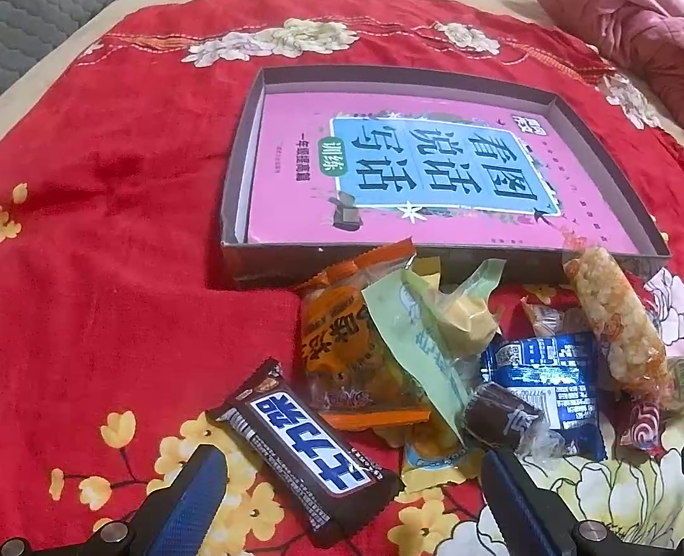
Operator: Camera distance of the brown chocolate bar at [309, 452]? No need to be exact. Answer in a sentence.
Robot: It's about 14 cm away.
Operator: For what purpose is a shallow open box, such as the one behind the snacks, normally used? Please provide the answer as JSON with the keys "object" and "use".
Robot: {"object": "shallow open box", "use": "holding and organising items"}
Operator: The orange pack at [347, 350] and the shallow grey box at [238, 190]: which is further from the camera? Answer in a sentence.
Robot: The shallow grey box is further.
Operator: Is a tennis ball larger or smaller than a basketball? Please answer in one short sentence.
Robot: A tennis ball is smaller than a basketball.
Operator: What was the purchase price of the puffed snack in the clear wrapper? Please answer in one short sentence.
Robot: The price of that snack cannot be determined from the photo.
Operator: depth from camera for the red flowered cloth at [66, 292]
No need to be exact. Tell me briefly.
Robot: Depth: 19 cm.
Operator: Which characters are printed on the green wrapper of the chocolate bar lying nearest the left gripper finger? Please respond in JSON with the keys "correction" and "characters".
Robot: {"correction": "The wrapper of that bar is dark brown, not green.", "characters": "士力架"}
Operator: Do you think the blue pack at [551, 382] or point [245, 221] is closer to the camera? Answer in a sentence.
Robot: It looks like the blue pack at [551, 382] is nearer.
